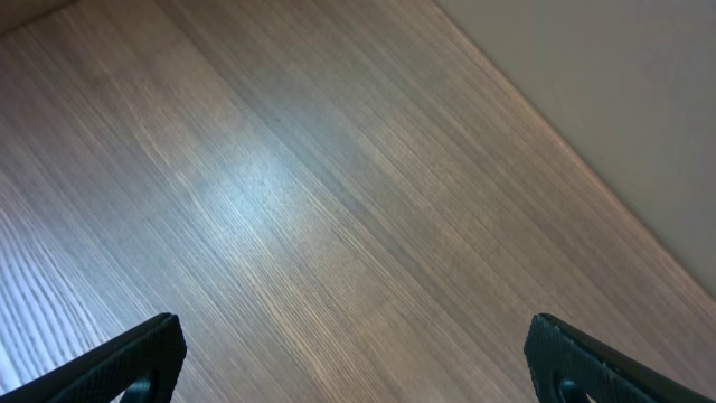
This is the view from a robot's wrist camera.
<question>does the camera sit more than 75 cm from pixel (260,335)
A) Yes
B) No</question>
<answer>B) No</answer>
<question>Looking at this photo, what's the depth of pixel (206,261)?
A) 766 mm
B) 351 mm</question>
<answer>B) 351 mm</answer>
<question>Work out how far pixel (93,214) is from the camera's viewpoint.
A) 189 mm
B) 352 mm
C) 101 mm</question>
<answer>B) 352 mm</answer>
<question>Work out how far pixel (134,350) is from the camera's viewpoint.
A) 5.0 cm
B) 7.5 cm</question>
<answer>B) 7.5 cm</answer>
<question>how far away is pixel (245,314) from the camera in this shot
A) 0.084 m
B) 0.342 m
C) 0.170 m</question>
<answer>B) 0.342 m</answer>
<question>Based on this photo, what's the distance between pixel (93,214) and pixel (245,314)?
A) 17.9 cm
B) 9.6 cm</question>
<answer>A) 17.9 cm</answer>
